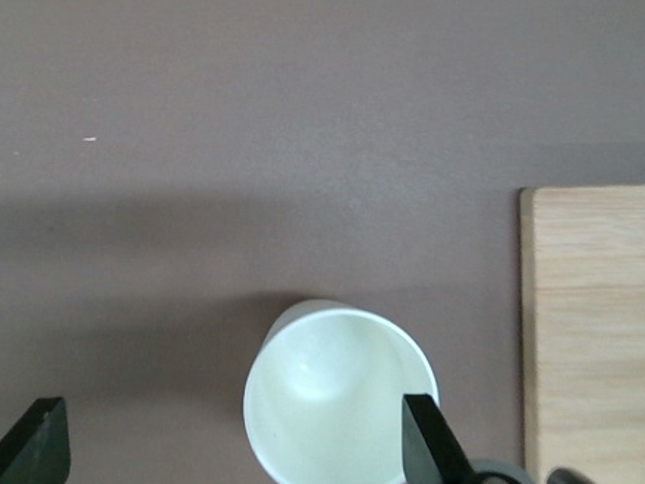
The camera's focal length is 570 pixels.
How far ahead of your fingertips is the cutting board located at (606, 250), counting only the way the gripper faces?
Still 124 millimeters.
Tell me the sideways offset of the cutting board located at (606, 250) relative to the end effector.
It comes to 182 millimeters to the right.
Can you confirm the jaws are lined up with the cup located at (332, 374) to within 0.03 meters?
no
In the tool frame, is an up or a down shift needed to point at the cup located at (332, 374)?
Shift down.
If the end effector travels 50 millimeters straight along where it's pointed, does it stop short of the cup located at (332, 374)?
yes
